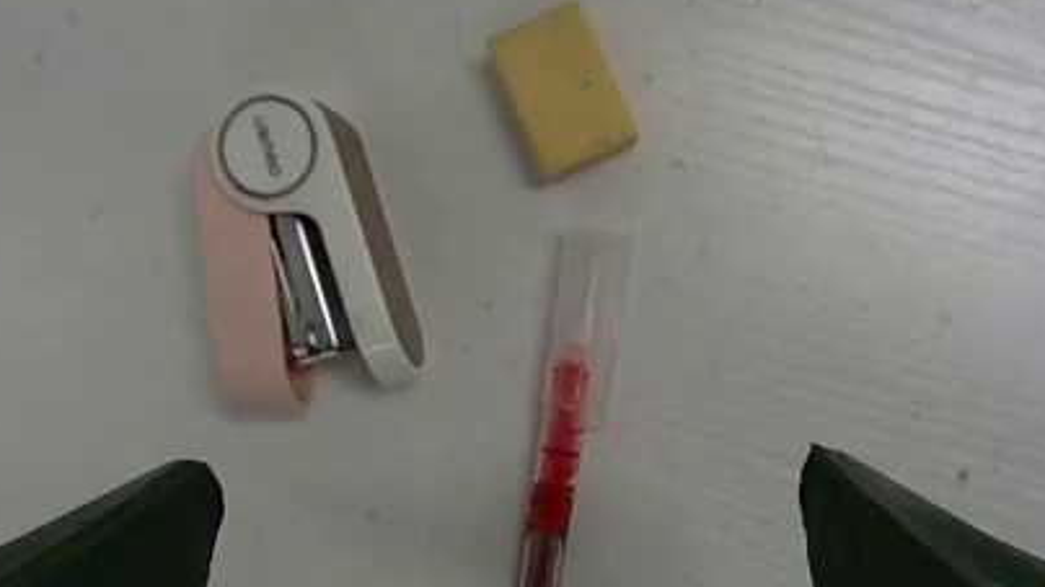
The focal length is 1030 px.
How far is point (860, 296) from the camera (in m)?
0.222
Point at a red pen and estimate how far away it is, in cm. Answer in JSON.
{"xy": [593, 275], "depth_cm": 22.5}
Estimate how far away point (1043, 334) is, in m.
0.219
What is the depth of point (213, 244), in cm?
20.8
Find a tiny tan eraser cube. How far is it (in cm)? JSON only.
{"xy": [552, 65], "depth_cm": 21.4}
